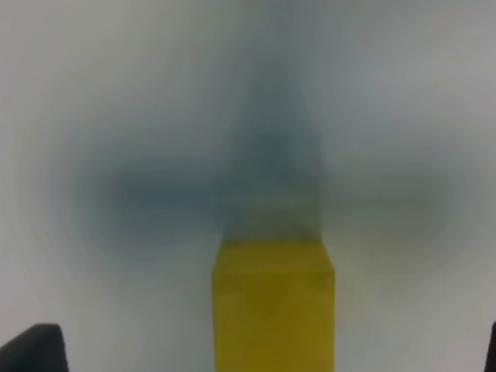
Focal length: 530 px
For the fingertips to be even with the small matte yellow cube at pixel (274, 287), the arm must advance 5.0 centimetres.
